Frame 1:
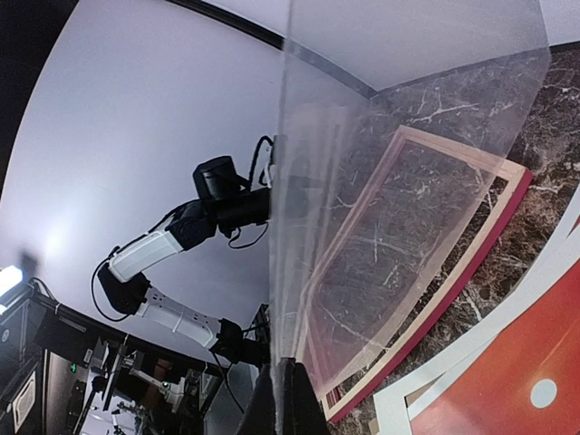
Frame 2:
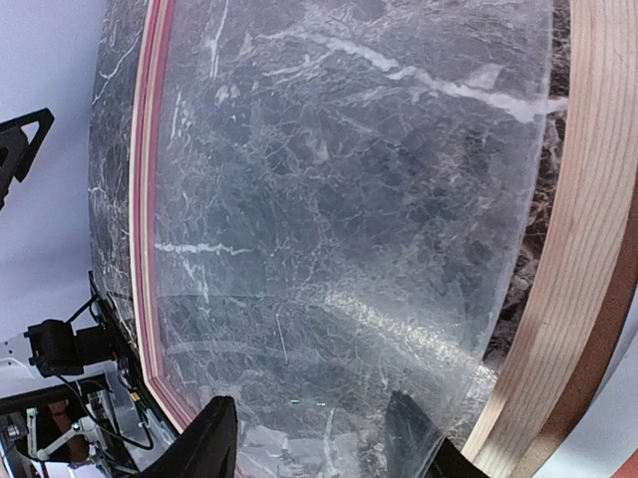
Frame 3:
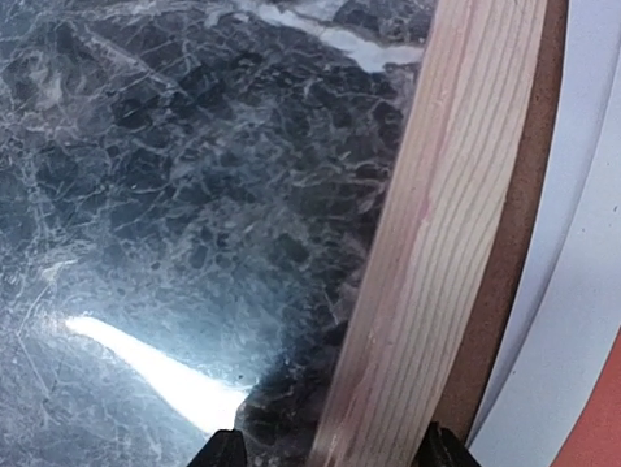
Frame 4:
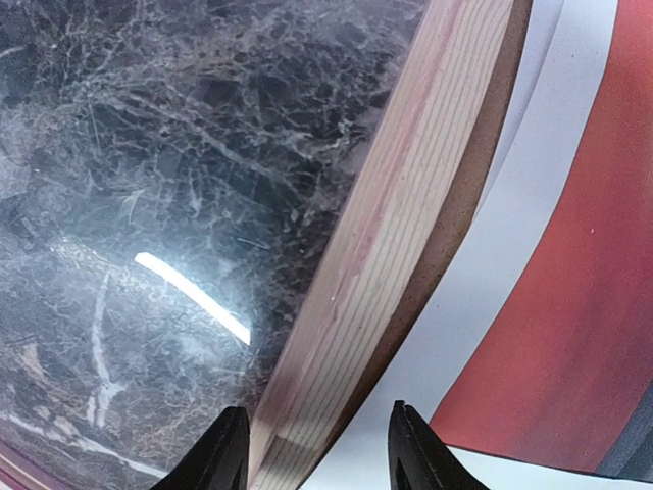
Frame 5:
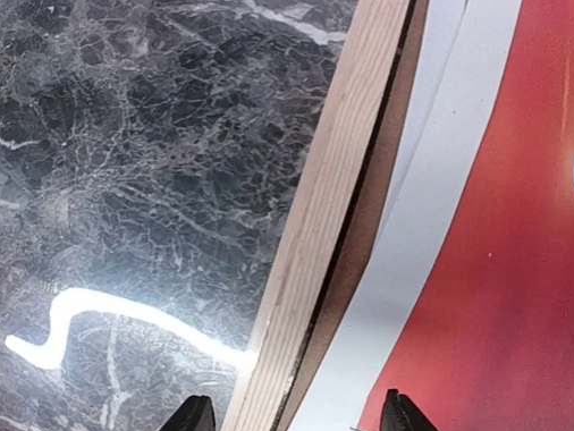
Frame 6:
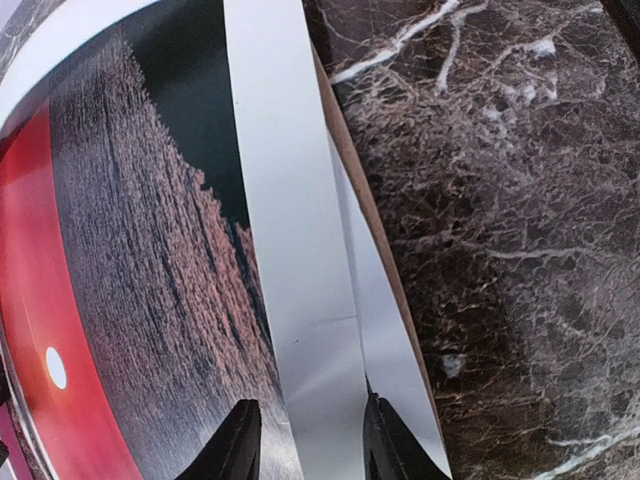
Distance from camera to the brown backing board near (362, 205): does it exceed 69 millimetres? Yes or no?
Yes
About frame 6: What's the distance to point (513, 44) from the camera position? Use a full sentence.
As far as I can tell, point (513, 44) is 84 millimetres from the camera.
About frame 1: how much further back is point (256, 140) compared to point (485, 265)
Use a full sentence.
How much farther point (256, 140) is than point (485, 265) from the camera: 535 millimetres.
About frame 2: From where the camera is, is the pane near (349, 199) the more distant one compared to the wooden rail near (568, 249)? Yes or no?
Yes
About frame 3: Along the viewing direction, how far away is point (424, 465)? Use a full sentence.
In camera coordinates, point (424, 465) has a depth of 90 millimetres.
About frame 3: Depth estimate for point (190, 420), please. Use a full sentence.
The scene depth at point (190, 420) is 108 millimetres.
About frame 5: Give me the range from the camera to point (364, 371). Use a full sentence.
The camera sees point (364, 371) at a depth of 152 millimetres.
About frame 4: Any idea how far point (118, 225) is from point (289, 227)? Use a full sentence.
Between point (118, 225) and point (289, 227), the distance is 55 millimetres.
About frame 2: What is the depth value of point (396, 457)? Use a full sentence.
The estimated depth of point (396, 457) from the camera is 132 millimetres.
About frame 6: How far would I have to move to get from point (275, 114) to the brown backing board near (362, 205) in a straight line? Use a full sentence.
From point (275, 114) to the brown backing board near (362, 205) it is 41 millimetres.
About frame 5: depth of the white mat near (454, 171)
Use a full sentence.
Seen from the camera, the white mat near (454, 171) lies at a depth of 148 millimetres.
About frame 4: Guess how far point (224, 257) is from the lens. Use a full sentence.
Along the camera's viewing axis, point (224, 257) is 102 millimetres out.
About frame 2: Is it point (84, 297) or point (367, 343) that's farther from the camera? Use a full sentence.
Of point (84, 297) and point (367, 343), the more distant from the viewpoint is point (84, 297).
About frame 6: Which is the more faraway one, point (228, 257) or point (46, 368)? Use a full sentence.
Between point (228, 257) and point (46, 368), the greater distance from the camera belongs to point (46, 368).
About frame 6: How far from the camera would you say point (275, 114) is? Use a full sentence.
Point (275, 114) has a depth from the camera of 105 millimetres.
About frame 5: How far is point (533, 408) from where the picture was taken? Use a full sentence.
The distance from the camera to point (533, 408) is 146 millimetres.
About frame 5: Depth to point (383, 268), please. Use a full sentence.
Point (383, 268) has a depth from the camera of 150 millimetres.
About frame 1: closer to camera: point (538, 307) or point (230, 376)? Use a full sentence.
Of point (538, 307) and point (230, 376), nearest the camera position is point (538, 307).
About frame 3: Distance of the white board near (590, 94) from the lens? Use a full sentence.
The white board near (590, 94) has a depth from the camera of 84 millimetres.
